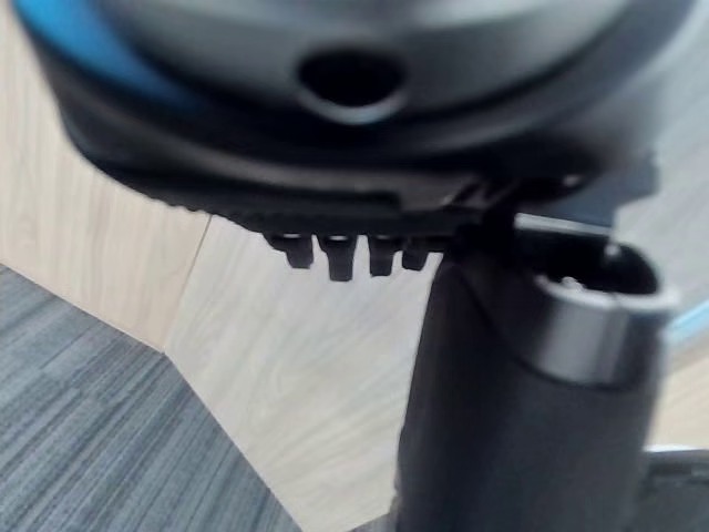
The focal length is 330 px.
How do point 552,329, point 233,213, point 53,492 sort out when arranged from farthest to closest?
point 53,492 → point 233,213 → point 552,329

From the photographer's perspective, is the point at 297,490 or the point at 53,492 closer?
the point at 53,492

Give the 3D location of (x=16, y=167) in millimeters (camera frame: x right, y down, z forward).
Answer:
(-483, -167, 436)

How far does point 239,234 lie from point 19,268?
471mm

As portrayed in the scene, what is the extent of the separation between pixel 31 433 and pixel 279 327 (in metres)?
0.380

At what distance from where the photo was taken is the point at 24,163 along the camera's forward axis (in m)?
0.427

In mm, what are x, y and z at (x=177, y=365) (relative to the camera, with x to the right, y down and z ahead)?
(-375, 148, 645)

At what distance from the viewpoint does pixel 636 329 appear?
0.130 feet

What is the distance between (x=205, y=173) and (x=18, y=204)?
2.191ft

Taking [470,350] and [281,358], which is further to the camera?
[281,358]

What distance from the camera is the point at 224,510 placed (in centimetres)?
54.3

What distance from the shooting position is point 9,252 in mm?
556

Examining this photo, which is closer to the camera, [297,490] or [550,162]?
[550,162]

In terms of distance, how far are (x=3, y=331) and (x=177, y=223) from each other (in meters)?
0.380

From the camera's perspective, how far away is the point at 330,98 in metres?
0.039

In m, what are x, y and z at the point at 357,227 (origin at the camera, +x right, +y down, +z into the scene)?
(-0.003, -0.013, 0.068)

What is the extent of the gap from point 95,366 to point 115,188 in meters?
0.335

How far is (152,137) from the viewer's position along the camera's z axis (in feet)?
0.161

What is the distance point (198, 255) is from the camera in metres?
0.475

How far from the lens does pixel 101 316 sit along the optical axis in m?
0.617

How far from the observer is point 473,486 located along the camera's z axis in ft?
0.161

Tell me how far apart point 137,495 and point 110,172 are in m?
0.622

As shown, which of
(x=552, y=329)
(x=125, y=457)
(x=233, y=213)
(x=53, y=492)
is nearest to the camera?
(x=552, y=329)
